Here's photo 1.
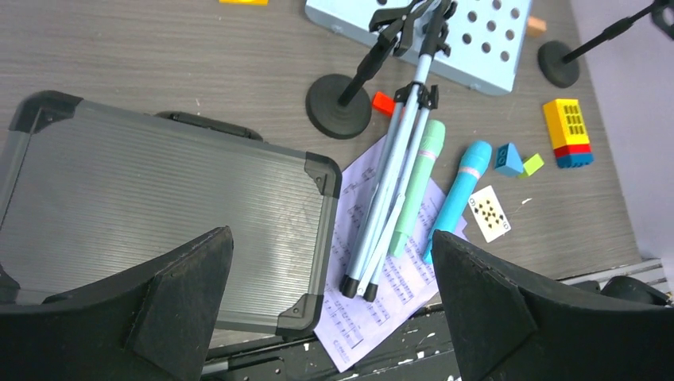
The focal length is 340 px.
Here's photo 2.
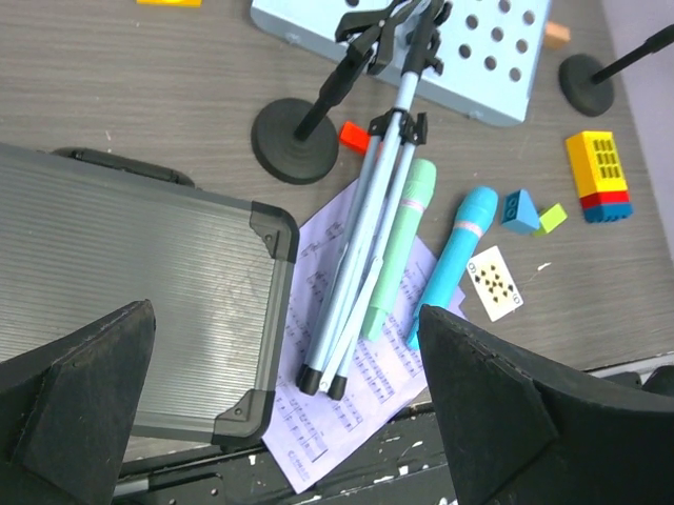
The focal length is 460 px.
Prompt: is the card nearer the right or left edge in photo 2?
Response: right

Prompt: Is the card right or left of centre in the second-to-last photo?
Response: right

